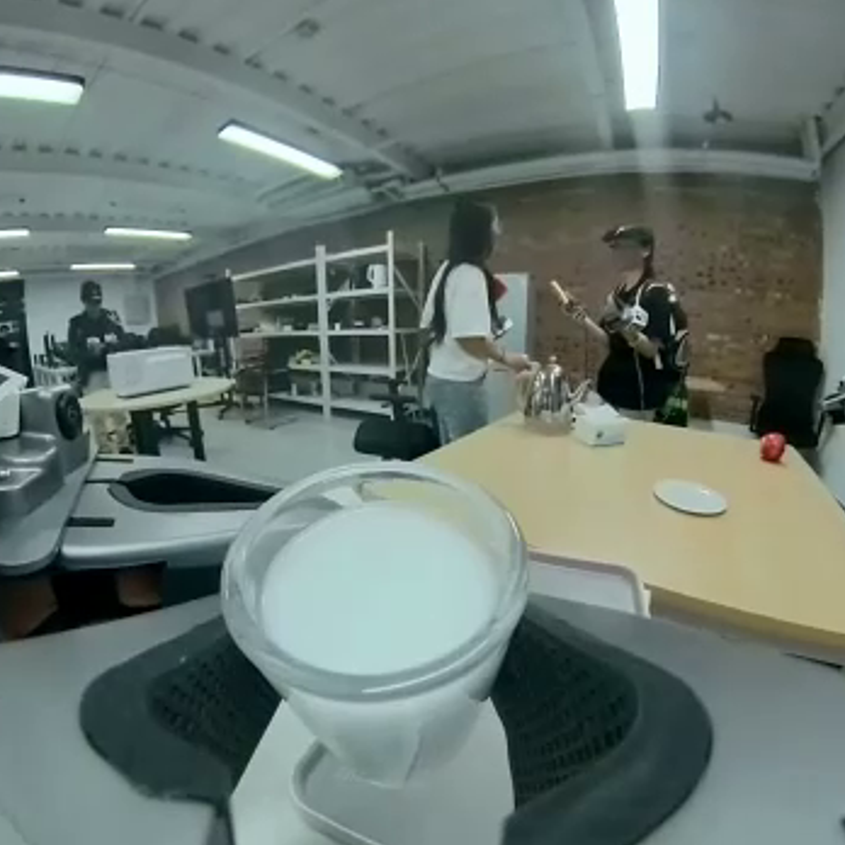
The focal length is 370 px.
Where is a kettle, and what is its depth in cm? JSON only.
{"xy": [545, 392], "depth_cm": 108.8}
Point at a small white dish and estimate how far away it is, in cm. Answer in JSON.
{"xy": [685, 496], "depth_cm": 63.0}
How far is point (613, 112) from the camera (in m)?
2.125
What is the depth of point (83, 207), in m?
3.489
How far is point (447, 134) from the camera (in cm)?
281.3
